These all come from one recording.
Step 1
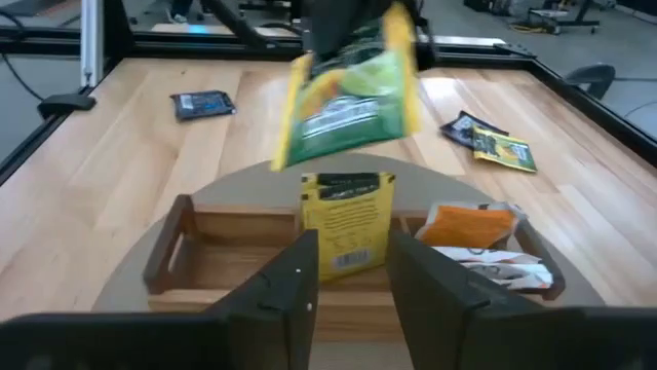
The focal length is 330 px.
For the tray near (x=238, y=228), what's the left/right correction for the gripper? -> 77 mm to the left.
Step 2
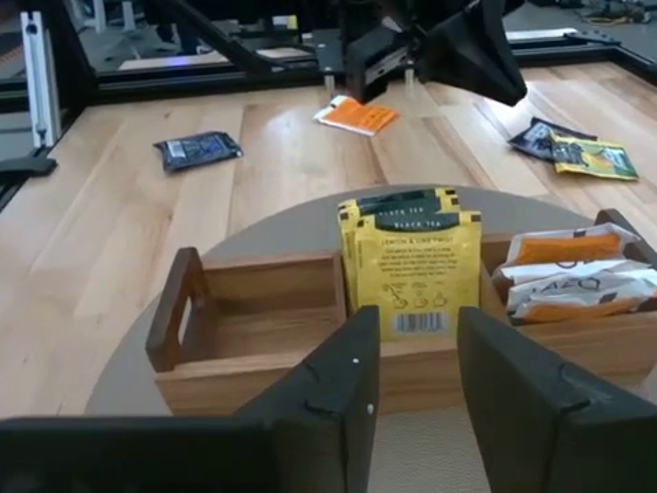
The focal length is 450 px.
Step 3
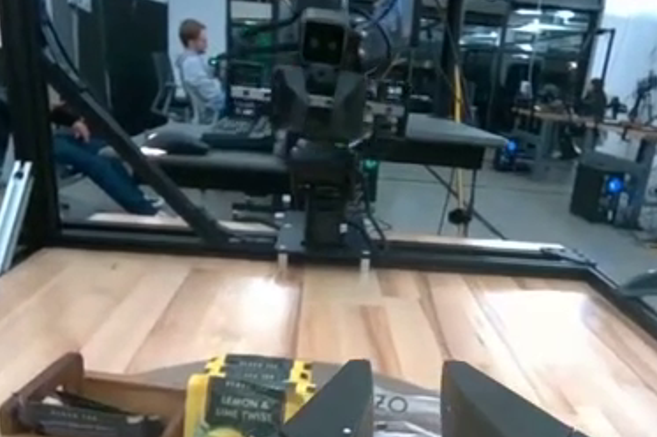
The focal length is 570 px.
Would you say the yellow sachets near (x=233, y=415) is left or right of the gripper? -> Left.
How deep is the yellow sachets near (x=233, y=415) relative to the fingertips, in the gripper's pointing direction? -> Approx. 169 mm.
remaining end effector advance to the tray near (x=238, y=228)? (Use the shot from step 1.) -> Approx. 129 mm.
